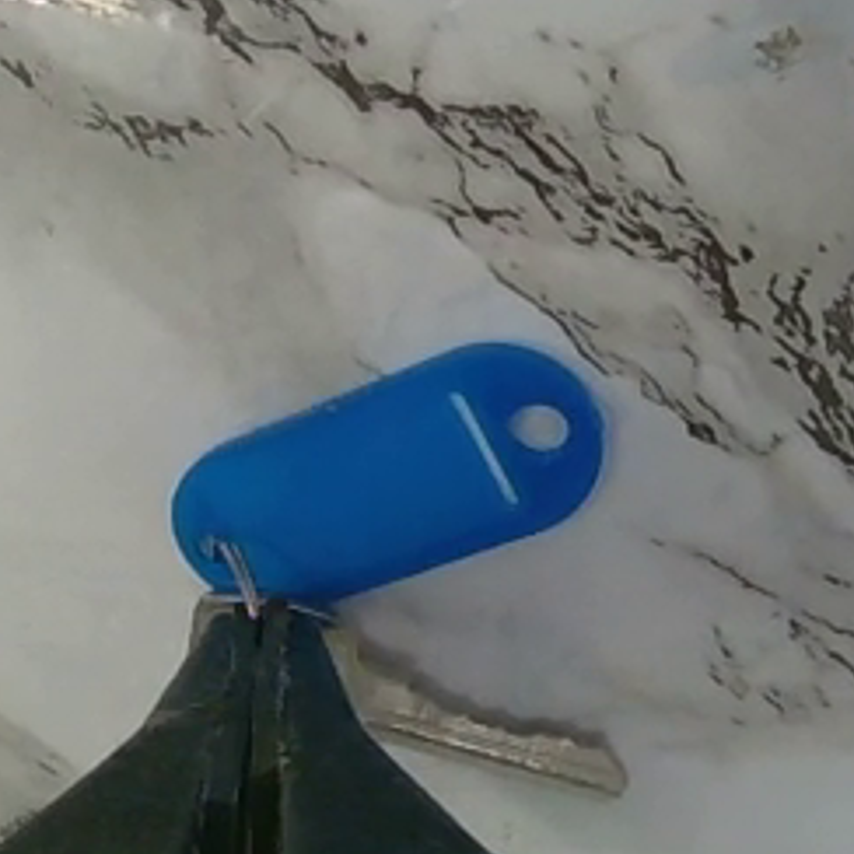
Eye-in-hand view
The blue tag seen at (463, 453): how wide?

21mm

The blue tag seen at (463, 453): how long?

49mm

What's the range from the camera to the blue tag seen at (463, 453)?

140mm

